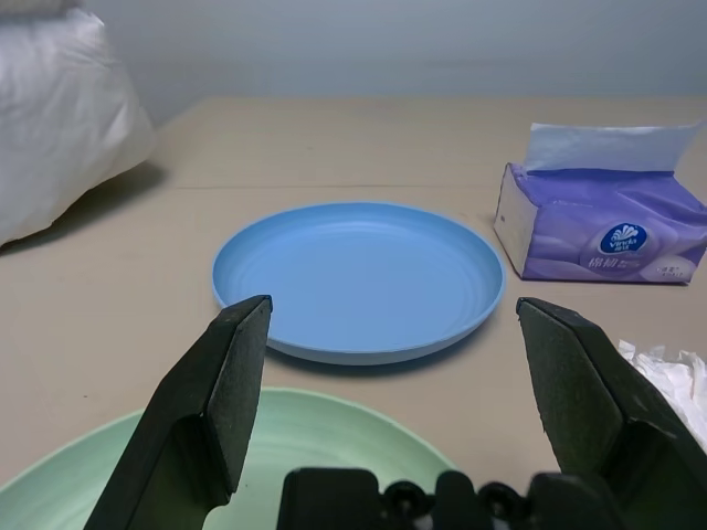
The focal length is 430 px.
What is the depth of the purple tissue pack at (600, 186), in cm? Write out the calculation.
True size ≈ 10.2 cm
Edge pixels: (600, 128), (600, 281)
Apparent size = 281 - 128 = 153 px
Distance from the camera = focal length × true size / apparent size = 430 × 10.2 / 153 = 28.7 cm
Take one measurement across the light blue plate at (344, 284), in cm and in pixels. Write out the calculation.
True size ≈ 17.9 cm
Edge pixels: (213, 284), (504, 284)
Apparent size = 504 - 213 = 291 px
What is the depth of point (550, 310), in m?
0.10
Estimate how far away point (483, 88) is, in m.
0.90
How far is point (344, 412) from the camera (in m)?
0.18
